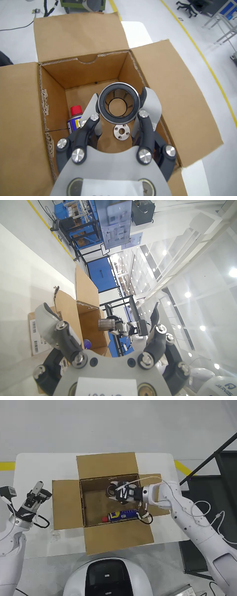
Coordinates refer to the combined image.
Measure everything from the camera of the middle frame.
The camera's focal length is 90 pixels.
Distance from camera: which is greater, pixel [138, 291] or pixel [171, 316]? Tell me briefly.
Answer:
I'd go with pixel [138, 291].
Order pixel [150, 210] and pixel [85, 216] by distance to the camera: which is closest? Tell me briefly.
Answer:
Pixel [85, 216], I think.
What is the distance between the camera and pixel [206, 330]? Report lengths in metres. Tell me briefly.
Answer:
About 3.58 m.
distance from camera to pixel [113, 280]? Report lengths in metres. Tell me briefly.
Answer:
Its depth is about 3.45 m.
